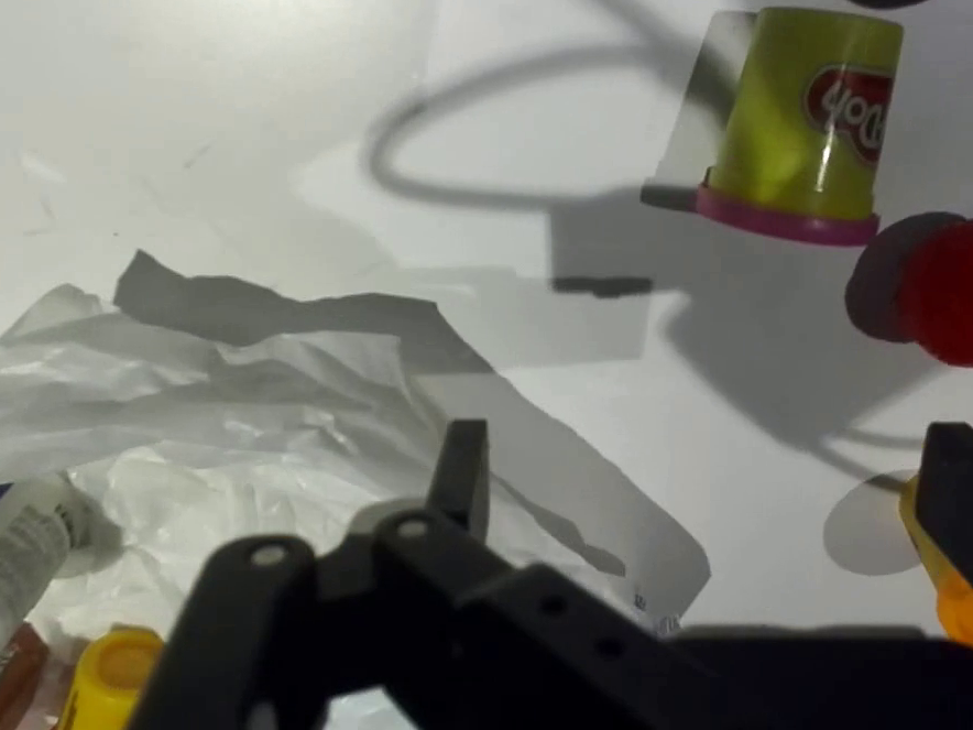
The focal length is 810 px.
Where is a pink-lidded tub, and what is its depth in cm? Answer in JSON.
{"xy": [796, 126], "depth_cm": 20.6}
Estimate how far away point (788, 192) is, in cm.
20.8
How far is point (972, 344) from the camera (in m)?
0.24
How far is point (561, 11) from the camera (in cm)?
22.7
